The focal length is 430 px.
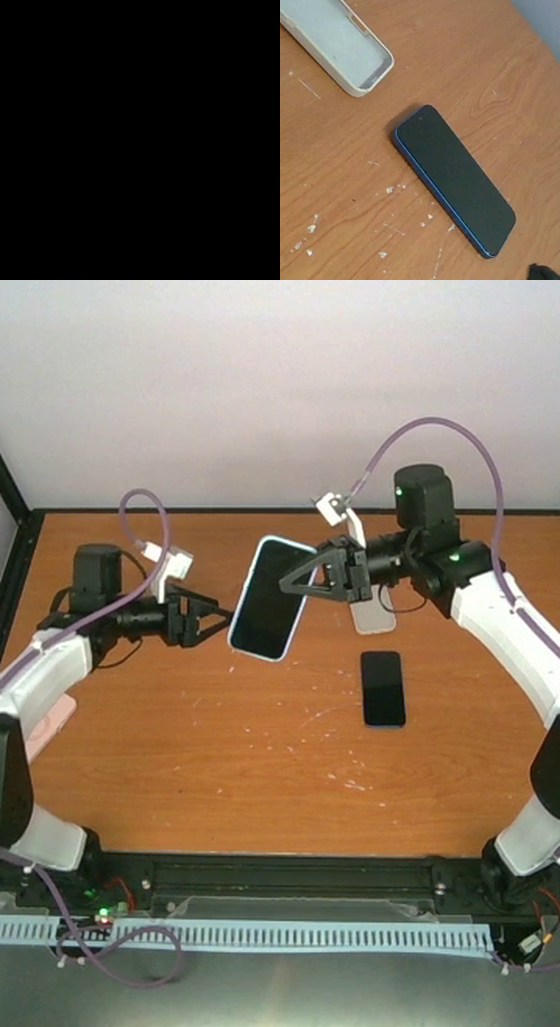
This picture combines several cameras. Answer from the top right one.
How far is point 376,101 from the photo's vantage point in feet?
1.288

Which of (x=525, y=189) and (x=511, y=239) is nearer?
(x=511, y=239)

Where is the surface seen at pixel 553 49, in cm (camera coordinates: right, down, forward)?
(23.3, -15.9, 76.6)

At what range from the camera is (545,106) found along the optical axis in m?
0.614

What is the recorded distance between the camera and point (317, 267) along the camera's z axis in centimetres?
27.9

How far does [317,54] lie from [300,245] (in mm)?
165

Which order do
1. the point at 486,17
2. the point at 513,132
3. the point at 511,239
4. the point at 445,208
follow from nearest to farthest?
the point at 445,208
the point at 511,239
the point at 513,132
the point at 486,17

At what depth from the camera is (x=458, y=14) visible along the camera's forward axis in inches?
22.82

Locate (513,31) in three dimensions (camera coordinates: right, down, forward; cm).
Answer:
(14.5, -16.9, 67.3)

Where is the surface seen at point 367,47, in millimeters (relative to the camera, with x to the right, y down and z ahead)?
(-52, -90, 413)

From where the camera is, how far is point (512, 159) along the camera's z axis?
1.619 ft

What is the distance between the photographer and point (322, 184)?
0.312 metres

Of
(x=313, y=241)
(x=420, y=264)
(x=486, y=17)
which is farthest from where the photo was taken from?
(x=486, y=17)

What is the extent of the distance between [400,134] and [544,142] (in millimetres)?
255

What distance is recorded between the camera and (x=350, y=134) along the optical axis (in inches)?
13.89

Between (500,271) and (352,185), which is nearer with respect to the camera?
(352,185)

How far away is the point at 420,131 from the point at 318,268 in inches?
6.44

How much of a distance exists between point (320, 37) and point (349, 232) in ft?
0.582

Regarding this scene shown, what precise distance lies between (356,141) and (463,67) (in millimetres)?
217

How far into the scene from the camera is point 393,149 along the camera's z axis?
0.376 metres

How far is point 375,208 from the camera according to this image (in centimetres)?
33.4

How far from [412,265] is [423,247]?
2.0cm

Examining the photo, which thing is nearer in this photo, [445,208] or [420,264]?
[420,264]
